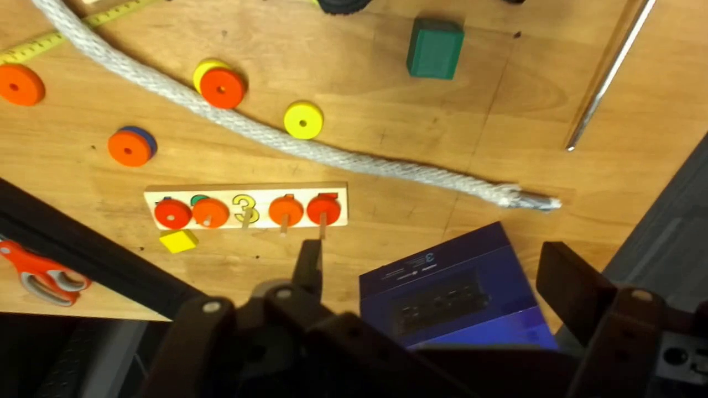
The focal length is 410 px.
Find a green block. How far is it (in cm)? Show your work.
Position in the image: (435, 50)
Edge pixels: (410, 44), (460, 53)
Apparent size = √((460 − 410)² + (53 − 44)²) = 51 px
True size ≈ 4.2 cm
Distance from the camera = focal length × true size / apparent size = 410 × 4.2 / 51 = 33.8 cm
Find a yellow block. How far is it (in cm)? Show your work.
Position in the image: (178, 241)
Edge pixels: (163, 244), (195, 236)
Apparent size = √((195 − 163)² + (244 − 236)²) = 33 px
True size ≈ 3.9 cm
Distance from the camera = focal length × true size / apparent size = 410 × 3.9 / 33 = 48.5 cm
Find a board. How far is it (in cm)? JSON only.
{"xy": [260, 193], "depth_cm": 43.4}
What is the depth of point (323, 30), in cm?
34.2
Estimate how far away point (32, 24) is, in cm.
33.4
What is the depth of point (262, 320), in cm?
11.2
